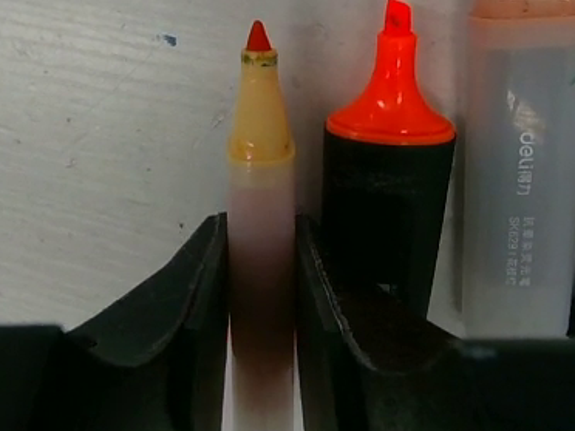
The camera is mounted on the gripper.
side offset the orange marker seen at 388,144 = right: 3 cm
the orange cap seen at 393,113 side relative to gripper (left/right) = right
